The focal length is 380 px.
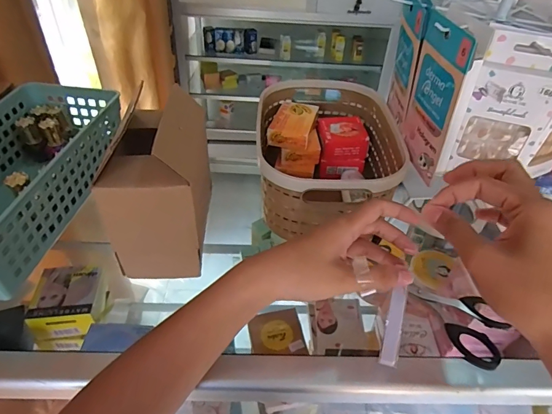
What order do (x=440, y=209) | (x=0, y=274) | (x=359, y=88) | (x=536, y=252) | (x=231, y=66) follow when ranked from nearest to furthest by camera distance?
(x=536, y=252), (x=440, y=209), (x=0, y=274), (x=359, y=88), (x=231, y=66)

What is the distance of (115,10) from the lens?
1.05 m

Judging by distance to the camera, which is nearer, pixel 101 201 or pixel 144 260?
pixel 101 201

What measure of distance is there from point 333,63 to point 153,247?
1.57m

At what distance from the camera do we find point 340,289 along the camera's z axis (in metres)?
0.29

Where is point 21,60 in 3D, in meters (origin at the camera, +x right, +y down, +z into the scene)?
(-0.456, -0.263, 0.687)

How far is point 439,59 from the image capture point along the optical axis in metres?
0.33

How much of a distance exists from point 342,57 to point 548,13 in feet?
4.60

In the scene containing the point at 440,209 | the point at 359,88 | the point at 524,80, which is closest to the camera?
the point at 440,209

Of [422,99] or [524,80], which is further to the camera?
[422,99]

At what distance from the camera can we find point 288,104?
1.678 ft

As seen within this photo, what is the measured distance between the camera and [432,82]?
13.71 inches

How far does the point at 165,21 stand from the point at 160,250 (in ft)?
4.29

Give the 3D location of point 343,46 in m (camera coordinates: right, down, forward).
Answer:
(0.299, -0.706, 1.690)

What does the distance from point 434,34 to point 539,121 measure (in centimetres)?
11.8

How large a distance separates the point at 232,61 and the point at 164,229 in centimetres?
158.9

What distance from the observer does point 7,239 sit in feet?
1.15

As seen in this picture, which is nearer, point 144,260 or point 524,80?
point 524,80

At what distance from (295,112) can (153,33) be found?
1128 mm

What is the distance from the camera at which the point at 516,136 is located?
35.0 centimetres

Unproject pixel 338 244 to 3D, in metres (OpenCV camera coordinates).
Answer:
(0.048, 0.029, 0.296)

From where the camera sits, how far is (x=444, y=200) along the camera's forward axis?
27.6cm

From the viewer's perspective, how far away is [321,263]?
28.8 centimetres
